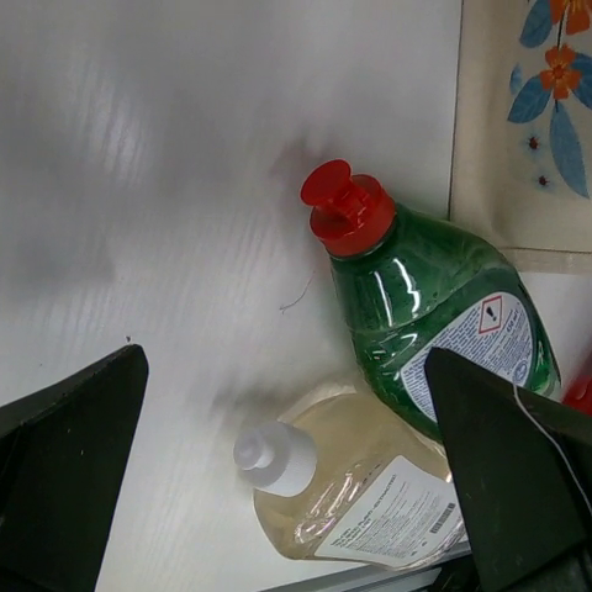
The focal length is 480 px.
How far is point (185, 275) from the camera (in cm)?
18.4
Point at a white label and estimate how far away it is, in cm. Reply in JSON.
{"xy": [401, 518], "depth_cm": 25.4}
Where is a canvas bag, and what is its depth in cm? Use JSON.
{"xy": [571, 159], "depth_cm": 18.0}
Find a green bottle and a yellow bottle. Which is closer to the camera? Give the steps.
Green bottle: at (421, 284), depth: about 19.0 cm
Yellow bottle: at (355, 487), depth: about 22.4 cm
Comparison: 19.0 < 22.4
Closer to the camera: green bottle
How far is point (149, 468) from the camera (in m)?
0.218
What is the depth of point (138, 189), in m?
0.162
